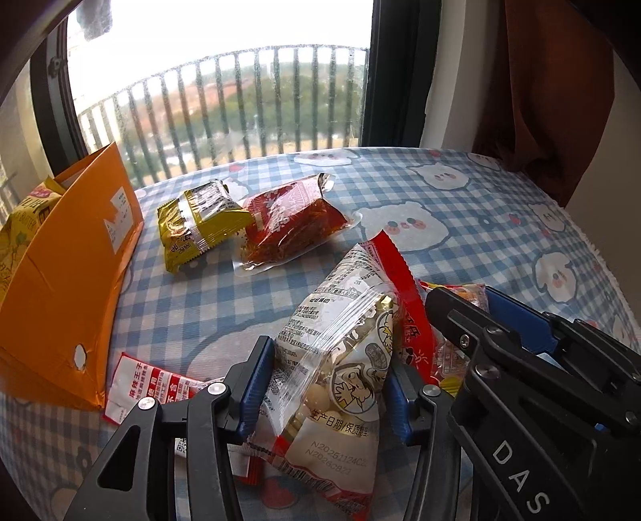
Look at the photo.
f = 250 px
Q1. Which is the more distant of the point at [438, 136] and the point at [400, 218]?
A1. the point at [438, 136]

Q2. Find the distance between the point at [285, 415] and the camera. A rough figure will do.
A2. roughly 3 inches

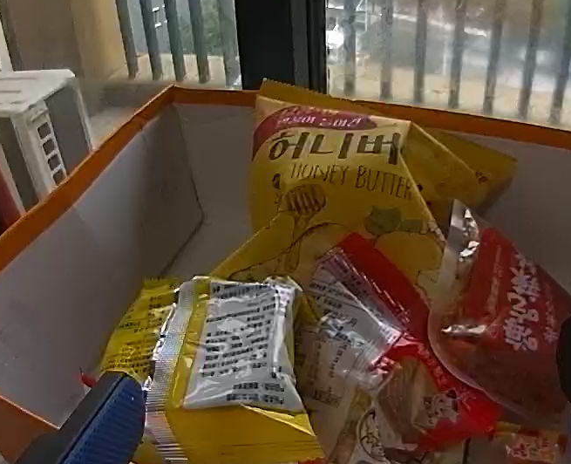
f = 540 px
Q3. Which is the more distant of the point at [311, 432] and the point at [553, 242]?
A3. the point at [553, 242]

Q4. Find the distance between the point at [371, 48] and the camera. A rough figure will do.
A4. roughly 24 inches

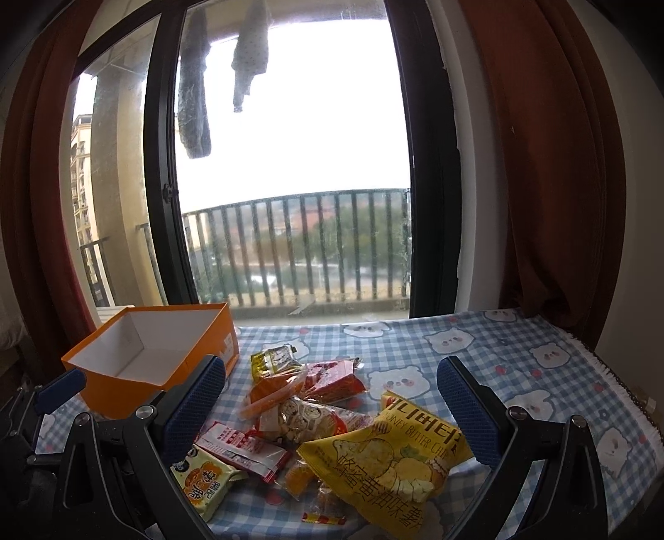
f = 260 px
Q5. Which is the more distant of the point at [349, 126] and the point at [340, 385]?
A5. the point at [349, 126]

Q6. Find the distance between the point at [238, 203] and the camera. A rough figure will do.
A6. roughly 28 inches

